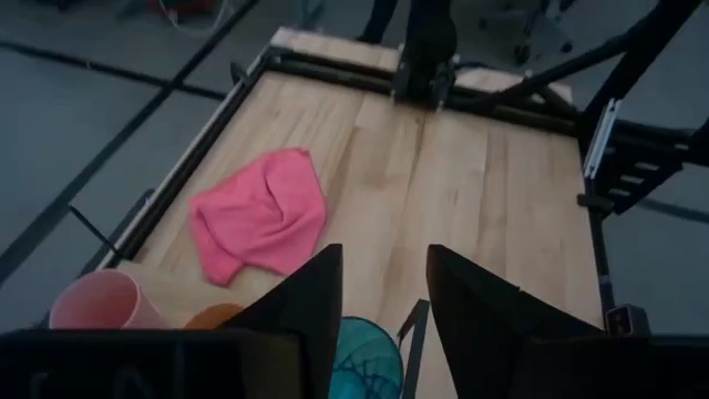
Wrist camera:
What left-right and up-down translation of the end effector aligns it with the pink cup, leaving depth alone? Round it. left: 30cm and down: 19cm
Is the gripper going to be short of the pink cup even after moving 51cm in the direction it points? nope
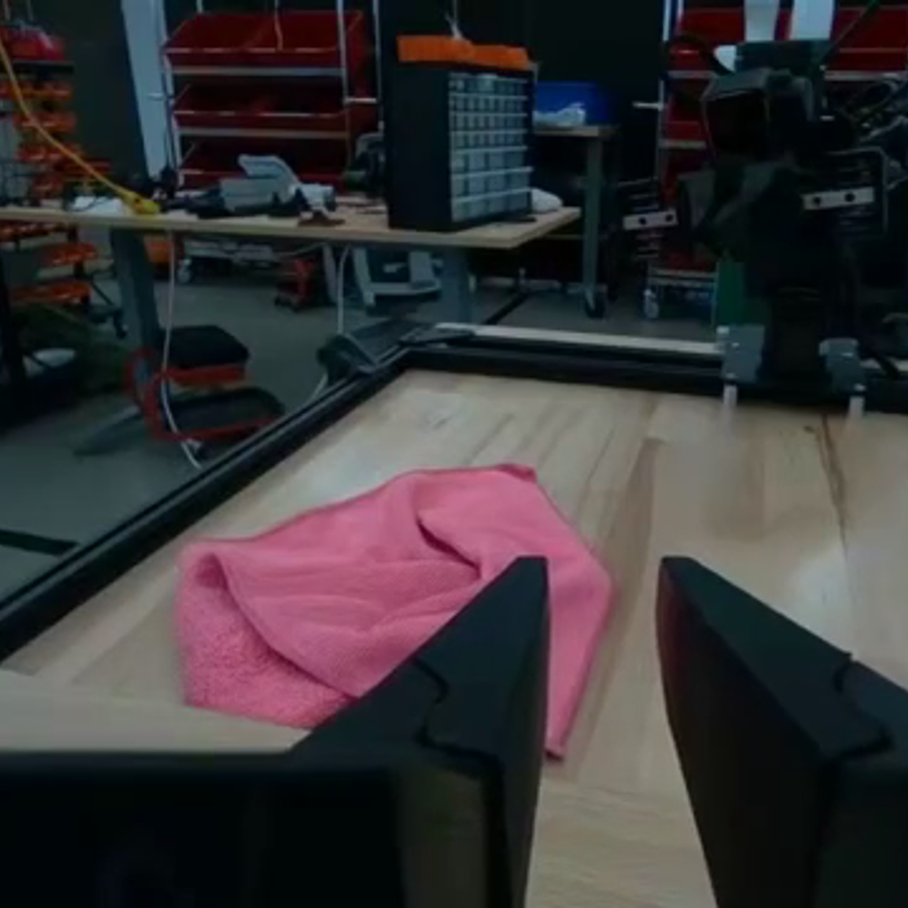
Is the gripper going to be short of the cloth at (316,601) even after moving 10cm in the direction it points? yep
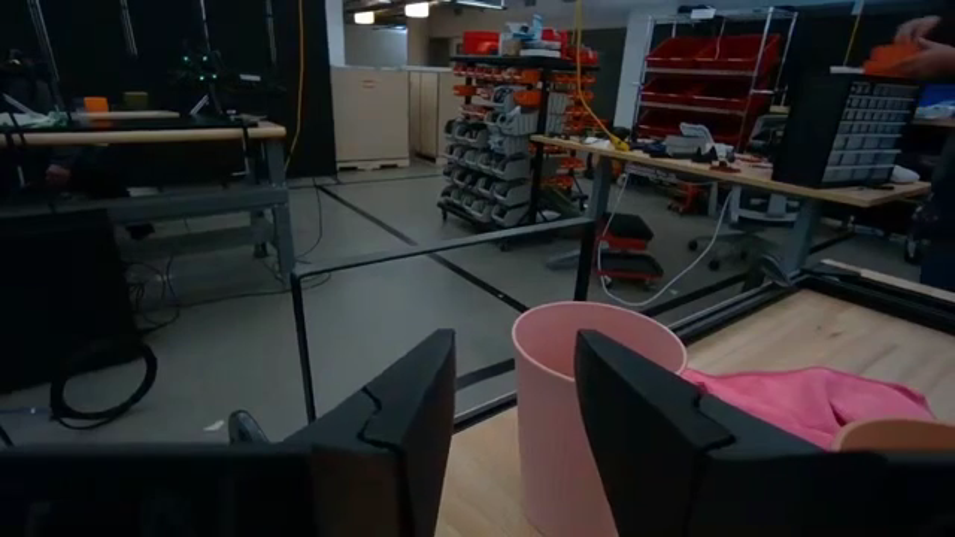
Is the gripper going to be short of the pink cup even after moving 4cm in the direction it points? yep
